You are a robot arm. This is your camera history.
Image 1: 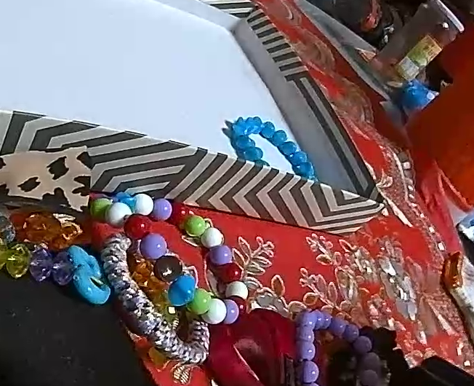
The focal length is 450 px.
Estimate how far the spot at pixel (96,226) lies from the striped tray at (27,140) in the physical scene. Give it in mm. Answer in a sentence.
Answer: They're about 38 mm apart.
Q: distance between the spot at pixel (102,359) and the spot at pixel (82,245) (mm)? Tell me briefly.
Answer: About 41 mm apart.
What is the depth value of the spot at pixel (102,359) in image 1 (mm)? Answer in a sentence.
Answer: It's 112 mm away.
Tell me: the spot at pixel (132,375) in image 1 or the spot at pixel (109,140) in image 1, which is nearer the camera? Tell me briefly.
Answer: The spot at pixel (132,375) in image 1.
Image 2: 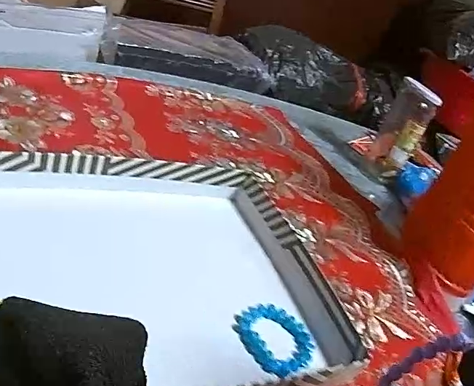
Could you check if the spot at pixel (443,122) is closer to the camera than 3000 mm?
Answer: yes
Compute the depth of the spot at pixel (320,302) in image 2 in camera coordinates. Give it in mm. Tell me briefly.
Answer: Roughly 361 mm from the viewpoint.
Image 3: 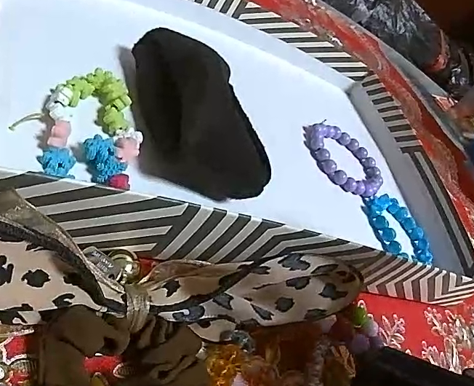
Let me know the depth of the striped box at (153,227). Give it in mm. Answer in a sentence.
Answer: That's 147 mm.
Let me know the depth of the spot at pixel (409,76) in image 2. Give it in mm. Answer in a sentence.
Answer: The depth is 1326 mm.
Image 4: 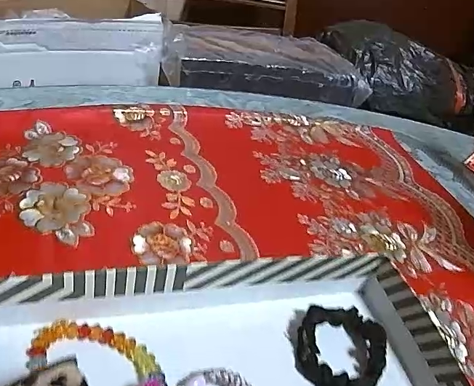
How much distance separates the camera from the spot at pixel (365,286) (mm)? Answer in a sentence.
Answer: The depth is 307 mm.
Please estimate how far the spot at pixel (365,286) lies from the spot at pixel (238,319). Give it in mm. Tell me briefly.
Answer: Just about 103 mm.
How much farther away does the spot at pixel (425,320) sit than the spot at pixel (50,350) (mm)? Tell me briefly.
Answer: by 54 mm
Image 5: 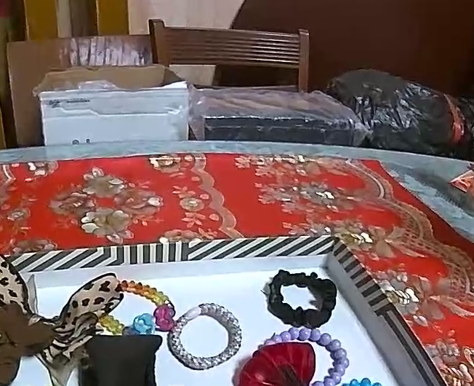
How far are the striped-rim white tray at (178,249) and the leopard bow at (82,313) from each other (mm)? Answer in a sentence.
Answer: It comes to 116 mm.
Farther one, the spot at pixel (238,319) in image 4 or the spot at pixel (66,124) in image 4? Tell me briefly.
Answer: the spot at pixel (66,124) in image 4
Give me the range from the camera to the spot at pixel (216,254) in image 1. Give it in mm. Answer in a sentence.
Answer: It's about 194 mm away.
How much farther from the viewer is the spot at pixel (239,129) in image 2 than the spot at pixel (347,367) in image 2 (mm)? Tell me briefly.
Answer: Approximately 358 mm.
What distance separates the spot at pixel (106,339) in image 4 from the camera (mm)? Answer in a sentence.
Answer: That's 220 mm.
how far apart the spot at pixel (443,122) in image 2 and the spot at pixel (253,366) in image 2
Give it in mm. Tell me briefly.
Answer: approx 1143 mm
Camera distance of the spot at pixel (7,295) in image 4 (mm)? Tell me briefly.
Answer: Roughly 200 mm from the viewpoint.
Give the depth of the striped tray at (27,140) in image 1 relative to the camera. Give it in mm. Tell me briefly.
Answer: Around 139 mm.
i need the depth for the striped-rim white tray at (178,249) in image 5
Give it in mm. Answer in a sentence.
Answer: It's roughly 374 mm from the lens.
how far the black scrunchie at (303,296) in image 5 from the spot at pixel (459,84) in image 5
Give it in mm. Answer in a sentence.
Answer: It's about 1278 mm.
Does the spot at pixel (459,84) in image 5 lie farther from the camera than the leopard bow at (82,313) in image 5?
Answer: yes
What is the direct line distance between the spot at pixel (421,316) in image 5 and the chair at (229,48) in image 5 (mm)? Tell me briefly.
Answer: Best guess: 802 mm.
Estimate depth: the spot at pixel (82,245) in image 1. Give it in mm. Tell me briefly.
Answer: 137 mm.
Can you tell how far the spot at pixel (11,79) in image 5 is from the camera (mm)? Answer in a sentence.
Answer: It's 978 mm away.
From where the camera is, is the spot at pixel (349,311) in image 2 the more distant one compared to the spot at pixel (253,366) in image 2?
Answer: yes
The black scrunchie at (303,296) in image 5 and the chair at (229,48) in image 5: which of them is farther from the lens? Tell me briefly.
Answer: the chair
